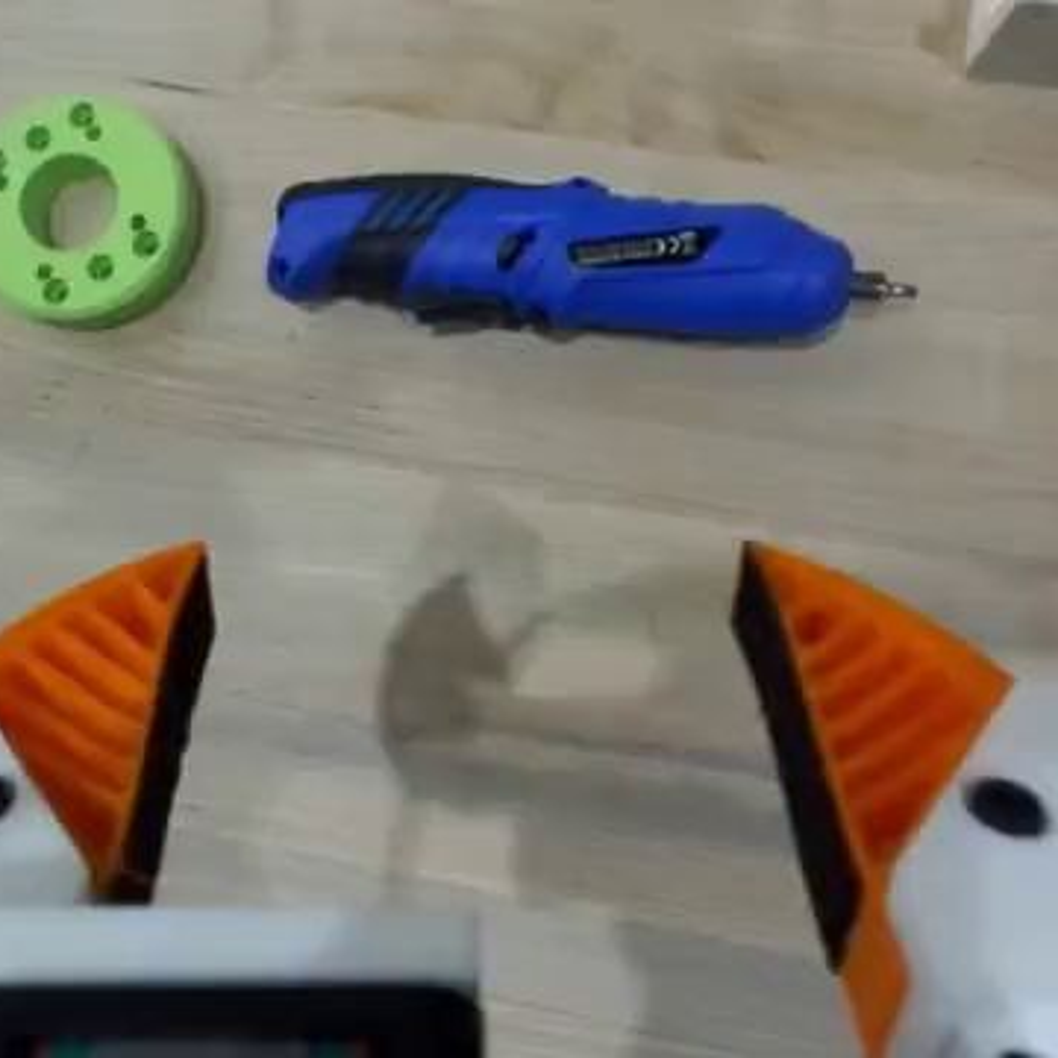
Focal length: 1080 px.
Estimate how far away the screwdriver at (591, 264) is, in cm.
36.9
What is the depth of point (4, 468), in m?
0.42
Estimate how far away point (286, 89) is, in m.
0.42
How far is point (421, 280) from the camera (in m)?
0.38
